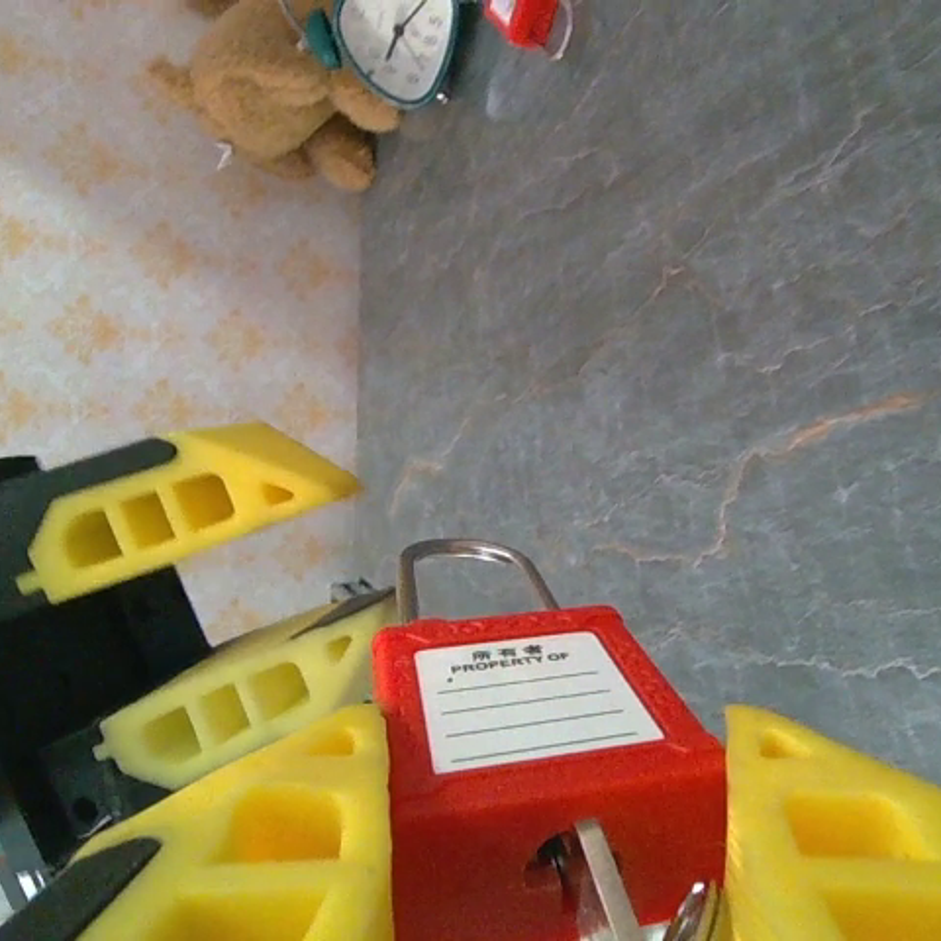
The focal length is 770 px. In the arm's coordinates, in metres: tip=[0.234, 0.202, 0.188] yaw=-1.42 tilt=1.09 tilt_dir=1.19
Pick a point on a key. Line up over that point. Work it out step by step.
Key: pixel (596, 883)
Where the gripper would land: (571, 752)
Error right in the image: about 0.017 m
Error up in the image: about -0.007 m
Image right, in the arm's axes = (cos(yaw), sin(yaw)) = (cos(-1.42), sin(-1.42)) = (0.150, -0.989)
Image up, in the arm's axes = (-sin(yaw), cos(yaw)) = (0.989, 0.150)
Move = error right * image right + error up * image up = 0.017 * (0.150, -0.989) + (-0.007) * (0.989, 0.150) = (-0.004, -0.018) m
New position = tip + move = (0.234, 0.202) + (-0.004, -0.018) = (0.230, 0.184) m
Distance to move = sqrt((-0.004)^2 + (-0.018)^2) = 0.018 m
Lined up already (within 0.02 m)? 0.018 < 0.02, so yes
